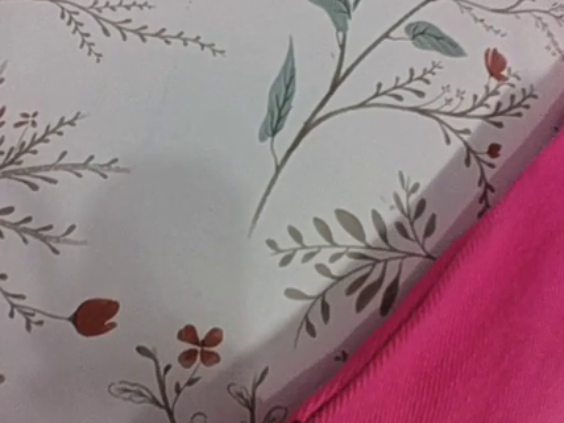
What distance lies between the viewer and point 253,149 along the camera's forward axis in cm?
11.0

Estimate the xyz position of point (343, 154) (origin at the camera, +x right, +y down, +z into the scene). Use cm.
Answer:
(1.6, -1.5, 11.7)

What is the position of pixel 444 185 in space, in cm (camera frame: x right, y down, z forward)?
(4.8, -0.8, 12.7)

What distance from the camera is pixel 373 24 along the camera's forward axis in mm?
121

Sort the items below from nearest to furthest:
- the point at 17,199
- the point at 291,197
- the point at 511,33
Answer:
the point at 17,199 → the point at 291,197 → the point at 511,33

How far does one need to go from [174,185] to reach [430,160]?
73 millimetres

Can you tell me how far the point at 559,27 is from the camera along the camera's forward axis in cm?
14.9

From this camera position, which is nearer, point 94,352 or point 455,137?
point 94,352

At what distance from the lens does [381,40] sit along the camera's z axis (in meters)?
0.12

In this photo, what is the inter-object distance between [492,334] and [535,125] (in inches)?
3.01

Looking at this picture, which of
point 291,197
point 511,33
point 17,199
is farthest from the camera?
point 511,33

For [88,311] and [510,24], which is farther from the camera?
[510,24]

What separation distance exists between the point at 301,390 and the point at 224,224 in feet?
0.16

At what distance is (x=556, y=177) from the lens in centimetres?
12.8

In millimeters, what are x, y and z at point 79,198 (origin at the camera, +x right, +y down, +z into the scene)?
(-47, -3, 98)

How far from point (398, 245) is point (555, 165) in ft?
0.20

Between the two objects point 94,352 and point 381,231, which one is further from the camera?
point 381,231

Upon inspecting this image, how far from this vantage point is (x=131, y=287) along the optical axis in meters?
0.10

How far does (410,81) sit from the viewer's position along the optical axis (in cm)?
12.5

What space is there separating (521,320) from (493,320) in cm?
1.2

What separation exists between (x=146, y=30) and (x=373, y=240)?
0.264 ft

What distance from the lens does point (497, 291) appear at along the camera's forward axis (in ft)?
0.39

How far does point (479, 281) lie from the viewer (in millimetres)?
116
